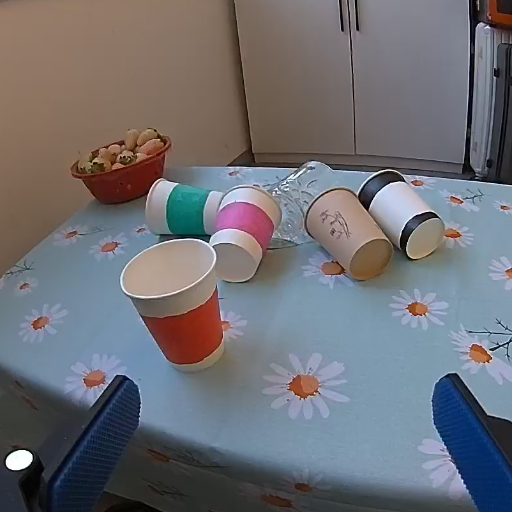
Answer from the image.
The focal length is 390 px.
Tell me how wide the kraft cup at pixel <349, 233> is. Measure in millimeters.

About 57 mm.

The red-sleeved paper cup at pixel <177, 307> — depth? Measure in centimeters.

About 26.8 cm.

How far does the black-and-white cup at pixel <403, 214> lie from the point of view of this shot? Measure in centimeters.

About 39.8 cm.

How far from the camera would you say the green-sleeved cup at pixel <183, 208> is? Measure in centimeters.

About 46.5 cm.

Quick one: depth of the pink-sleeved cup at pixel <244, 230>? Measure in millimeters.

About 392 mm.

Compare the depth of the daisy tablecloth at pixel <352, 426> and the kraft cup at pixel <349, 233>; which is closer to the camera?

The daisy tablecloth.

